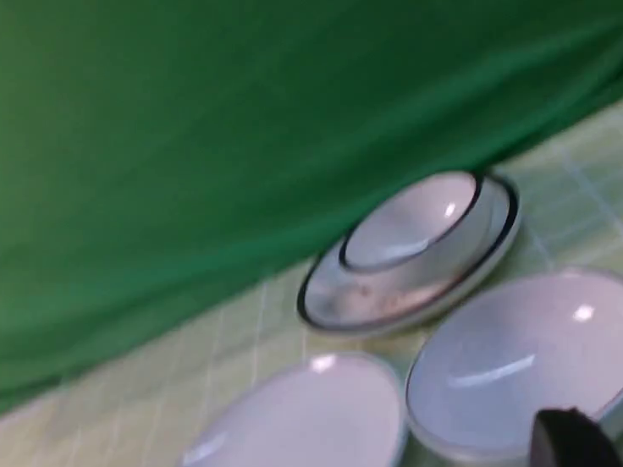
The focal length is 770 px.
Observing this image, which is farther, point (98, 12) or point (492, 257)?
point (98, 12)

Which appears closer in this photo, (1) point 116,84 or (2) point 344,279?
(2) point 344,279

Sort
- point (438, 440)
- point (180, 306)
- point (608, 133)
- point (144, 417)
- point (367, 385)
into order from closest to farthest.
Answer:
point (438, 440) → point (367, 385) → point (608, 133) → point (144, 417) → point (180, 306)

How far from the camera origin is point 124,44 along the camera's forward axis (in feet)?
2.111

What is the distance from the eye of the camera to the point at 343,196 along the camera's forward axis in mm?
689

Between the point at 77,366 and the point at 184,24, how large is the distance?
37.4 cm

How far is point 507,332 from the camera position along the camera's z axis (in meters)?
0.430

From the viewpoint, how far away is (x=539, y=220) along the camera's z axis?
546 millimetres

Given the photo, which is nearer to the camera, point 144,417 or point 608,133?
point 608,133

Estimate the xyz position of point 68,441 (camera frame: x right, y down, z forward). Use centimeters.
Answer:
(-21.5, 18.5, 68.7)

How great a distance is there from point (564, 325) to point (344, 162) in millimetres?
300

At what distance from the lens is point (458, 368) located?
41.5 cm

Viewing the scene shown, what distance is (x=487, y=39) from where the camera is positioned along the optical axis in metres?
0.618

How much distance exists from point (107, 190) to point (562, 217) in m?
0.403

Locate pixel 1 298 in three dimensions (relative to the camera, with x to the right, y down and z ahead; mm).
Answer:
(-307, 65, 777)

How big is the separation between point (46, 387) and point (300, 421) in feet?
1.385

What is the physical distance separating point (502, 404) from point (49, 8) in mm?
473

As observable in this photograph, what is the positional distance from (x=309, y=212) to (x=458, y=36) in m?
0.200

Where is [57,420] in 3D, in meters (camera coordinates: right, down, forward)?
(-0.241, 0.178, 0.739)

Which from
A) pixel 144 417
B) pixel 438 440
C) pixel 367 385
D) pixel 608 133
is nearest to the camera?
pixel 438 440

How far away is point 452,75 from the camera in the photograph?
63.3cm

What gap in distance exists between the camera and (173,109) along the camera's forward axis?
2.186ft

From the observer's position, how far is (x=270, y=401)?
0.525m
